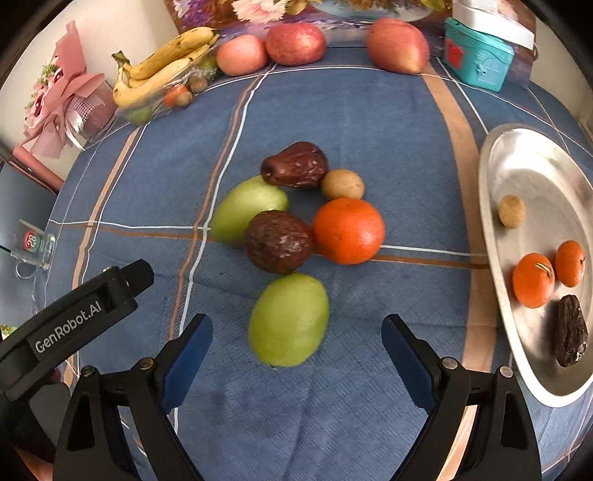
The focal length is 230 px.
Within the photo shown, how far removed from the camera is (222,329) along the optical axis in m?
0.140

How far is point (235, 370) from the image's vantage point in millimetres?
130

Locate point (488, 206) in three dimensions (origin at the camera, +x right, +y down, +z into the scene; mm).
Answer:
(110, -27, 93)

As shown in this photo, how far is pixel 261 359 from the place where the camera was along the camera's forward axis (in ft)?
0.349

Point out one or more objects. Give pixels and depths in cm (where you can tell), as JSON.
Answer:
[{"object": "metal plate", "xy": [493, 259]}, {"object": "dark wrinkly date", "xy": [279, 241], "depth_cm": 10.2}]

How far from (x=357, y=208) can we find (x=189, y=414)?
0.181 meters

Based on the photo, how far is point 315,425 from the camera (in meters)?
0.109

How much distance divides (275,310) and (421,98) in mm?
225

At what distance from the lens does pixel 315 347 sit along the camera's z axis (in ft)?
0.347

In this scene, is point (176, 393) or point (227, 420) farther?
point (227, 420)

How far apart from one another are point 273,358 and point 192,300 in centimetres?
8.2

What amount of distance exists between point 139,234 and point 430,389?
0.249 meters

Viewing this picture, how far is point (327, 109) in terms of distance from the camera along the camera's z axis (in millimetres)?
174

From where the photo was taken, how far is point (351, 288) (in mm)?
130

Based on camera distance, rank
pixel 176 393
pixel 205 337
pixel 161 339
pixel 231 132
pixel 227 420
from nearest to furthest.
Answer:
pixel 176 393 < pixel 205 337 < pixel 227 420 < pixel 161 339 < pixel 231 132

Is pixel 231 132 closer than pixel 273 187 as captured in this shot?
No

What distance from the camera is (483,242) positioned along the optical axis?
4.56 inches

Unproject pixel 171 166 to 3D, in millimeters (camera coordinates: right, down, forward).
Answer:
(-134, -94, 205)
